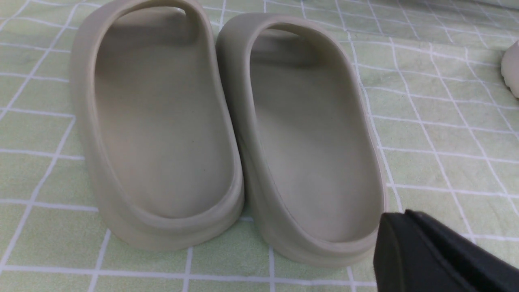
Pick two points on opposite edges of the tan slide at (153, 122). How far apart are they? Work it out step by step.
True size ~ 9.4 cm
Endpoints: (81, 138), (226, 107)
Size in pixels = sqrt((226 - 81)**2 + (138 - 107)**2) = 148 px
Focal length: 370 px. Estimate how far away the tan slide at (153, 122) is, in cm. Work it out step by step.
Depth = focal length * true size / size in pixels = 370 * 9.4 / 148 = 23.5 cm
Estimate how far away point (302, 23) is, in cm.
25.6
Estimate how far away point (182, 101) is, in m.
0.269
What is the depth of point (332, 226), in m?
0.218
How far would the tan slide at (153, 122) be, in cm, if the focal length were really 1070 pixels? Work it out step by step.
Depth = focal length * true size / size in pixels = 1070 * 9.4 / 148 = 68.0 cm
